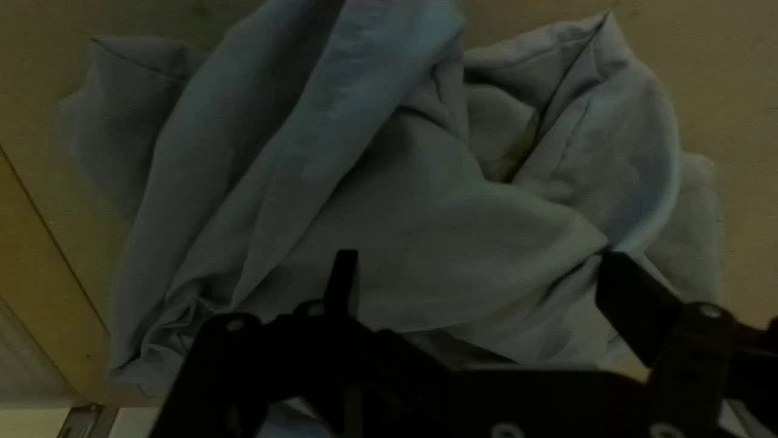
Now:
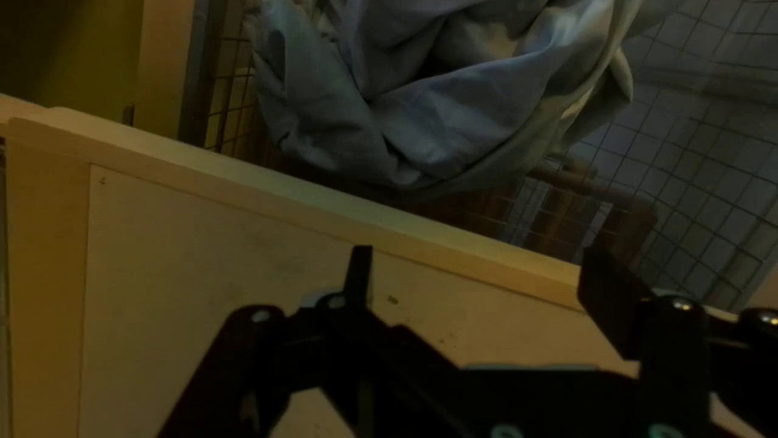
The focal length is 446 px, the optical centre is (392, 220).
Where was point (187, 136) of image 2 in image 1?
out of view
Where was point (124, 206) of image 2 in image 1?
out of view
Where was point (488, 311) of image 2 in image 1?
out of view
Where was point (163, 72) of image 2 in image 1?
out of view
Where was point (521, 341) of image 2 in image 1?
out of view
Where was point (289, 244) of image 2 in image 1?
out of view
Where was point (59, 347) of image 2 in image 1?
out of view
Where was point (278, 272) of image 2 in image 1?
out of view
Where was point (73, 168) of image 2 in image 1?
out of view
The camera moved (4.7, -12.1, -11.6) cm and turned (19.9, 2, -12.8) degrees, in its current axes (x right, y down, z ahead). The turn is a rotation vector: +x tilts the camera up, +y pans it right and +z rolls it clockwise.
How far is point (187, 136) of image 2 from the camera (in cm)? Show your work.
Same point in image 1: out of view, so can't triangulate
Depth by eye ≈ 37.7 cm
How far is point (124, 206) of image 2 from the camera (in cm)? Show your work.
Same point in image 1: out of view, so can't triangulate
Depth by eye ≈ 25.8 cm
